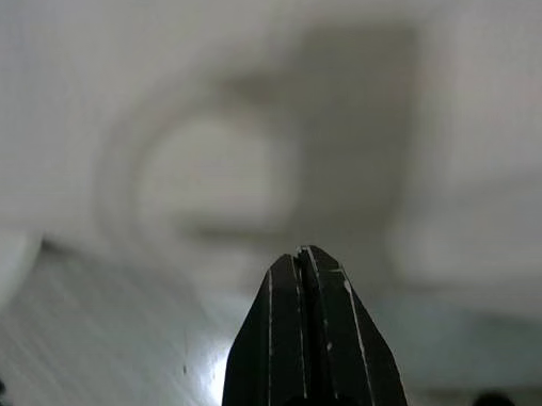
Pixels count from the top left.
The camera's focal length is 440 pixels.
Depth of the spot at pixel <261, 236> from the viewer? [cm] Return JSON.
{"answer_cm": 16.9}

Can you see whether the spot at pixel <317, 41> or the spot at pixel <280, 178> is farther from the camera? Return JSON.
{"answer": "spot at pixel <280, 178>"}

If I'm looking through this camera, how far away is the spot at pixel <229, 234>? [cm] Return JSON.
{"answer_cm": 17.2}

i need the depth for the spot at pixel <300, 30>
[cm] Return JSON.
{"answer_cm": 13.1}

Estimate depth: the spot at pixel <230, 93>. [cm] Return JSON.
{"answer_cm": 14.5}

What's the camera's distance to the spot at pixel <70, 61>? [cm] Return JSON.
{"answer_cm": 15.5}

